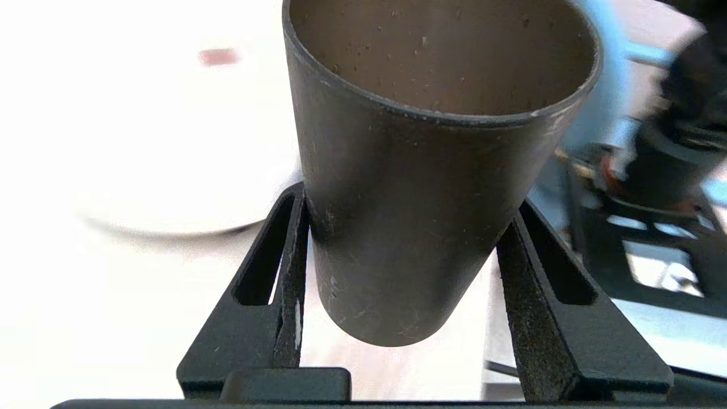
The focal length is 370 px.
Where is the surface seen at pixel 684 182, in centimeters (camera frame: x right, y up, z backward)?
(31.5, 2.7, -36.0)

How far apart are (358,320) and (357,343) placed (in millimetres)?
74

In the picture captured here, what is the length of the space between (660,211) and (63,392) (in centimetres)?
52.1

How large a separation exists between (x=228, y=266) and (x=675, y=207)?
0.442m

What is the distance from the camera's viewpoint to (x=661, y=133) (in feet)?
1.176

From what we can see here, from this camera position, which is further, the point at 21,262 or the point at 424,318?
the point at 21,262

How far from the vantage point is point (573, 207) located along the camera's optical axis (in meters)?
0.407

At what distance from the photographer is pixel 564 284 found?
0.376ft

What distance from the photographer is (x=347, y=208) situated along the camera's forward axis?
0.347 feet

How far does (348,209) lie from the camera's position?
4.15 inches

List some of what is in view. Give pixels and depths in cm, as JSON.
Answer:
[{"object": "cup", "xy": [420, 187], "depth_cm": 8.8}]

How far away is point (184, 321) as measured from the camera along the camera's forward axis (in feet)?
0.720

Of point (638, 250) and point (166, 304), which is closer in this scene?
point (166, 304)

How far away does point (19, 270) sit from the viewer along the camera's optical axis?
22.5 cm

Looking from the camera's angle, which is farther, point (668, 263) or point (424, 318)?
point (668, 263)

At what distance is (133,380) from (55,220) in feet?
0.434

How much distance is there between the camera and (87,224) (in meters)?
0.251

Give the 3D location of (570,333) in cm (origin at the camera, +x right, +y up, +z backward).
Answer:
(5.2, -3.1, -9.3)
